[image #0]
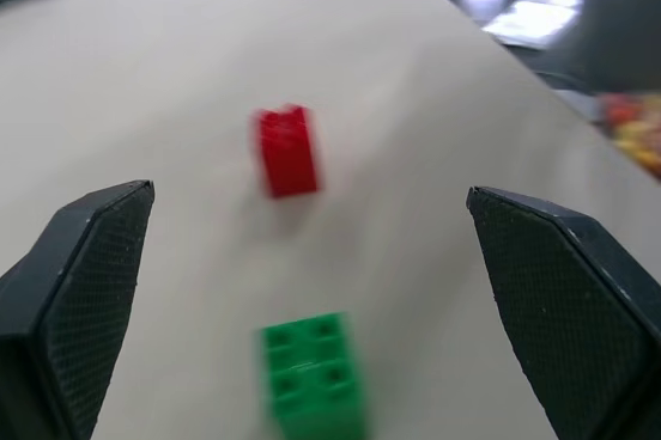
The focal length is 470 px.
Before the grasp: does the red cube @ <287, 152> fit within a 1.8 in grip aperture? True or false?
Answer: True
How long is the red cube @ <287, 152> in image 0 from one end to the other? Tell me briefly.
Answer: Roughly 2.0 in at its longest.
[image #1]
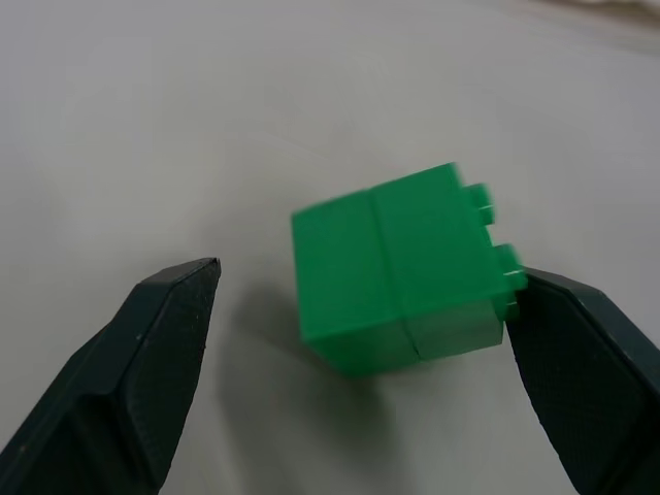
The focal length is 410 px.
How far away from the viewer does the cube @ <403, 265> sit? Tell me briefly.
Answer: I'd estimate 3.2 in.
